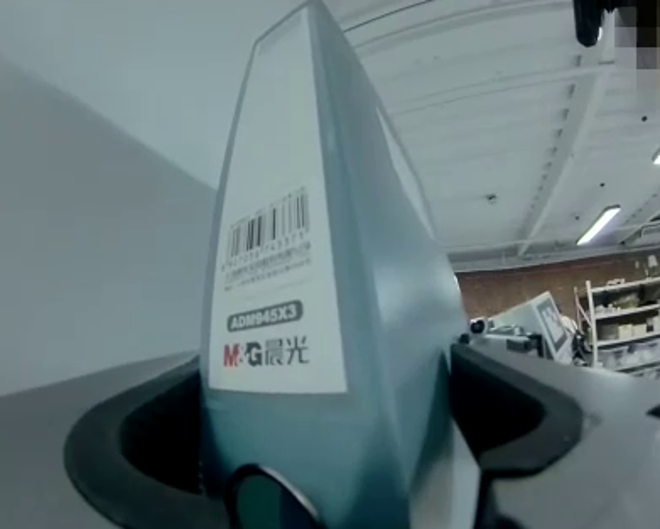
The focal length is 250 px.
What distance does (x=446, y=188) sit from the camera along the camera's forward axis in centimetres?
262.9

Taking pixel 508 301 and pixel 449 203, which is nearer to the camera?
pixel 449 203

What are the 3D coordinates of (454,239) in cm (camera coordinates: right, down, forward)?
(209.9, -38.6, 397.8)

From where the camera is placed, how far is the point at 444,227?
3.581 metres

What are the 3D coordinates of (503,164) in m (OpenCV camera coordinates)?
(1.736, -0.947, 2.078)

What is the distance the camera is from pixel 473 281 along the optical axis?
4896 mm

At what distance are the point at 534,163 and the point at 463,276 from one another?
337.4cm

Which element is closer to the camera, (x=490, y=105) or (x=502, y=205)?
(x=490, y=105)

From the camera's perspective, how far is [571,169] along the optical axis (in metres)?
1.875

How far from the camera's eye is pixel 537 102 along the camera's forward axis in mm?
1336

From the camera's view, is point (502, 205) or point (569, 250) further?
point (569, 250)

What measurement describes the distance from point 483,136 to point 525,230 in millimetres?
2470

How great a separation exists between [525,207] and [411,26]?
280.5cm

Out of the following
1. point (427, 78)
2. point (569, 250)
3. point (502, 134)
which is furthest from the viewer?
point (569, 250)

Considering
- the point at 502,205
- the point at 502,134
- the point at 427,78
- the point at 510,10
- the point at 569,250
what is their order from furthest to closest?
the point at 569,250, the point at 502,205, the point at 502,134, the point at 427,78, the point at 510,10

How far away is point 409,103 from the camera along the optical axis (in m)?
1.618

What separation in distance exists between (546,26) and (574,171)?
1.734 metres

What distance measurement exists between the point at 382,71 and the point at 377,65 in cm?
6.4

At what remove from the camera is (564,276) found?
3.994 m

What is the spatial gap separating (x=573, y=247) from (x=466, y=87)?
4.476 metres

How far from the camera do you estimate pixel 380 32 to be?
1.123 meters

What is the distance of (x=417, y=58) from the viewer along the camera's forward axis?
4.103ft

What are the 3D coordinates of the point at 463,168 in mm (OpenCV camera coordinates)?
(1356, -949, 2251)
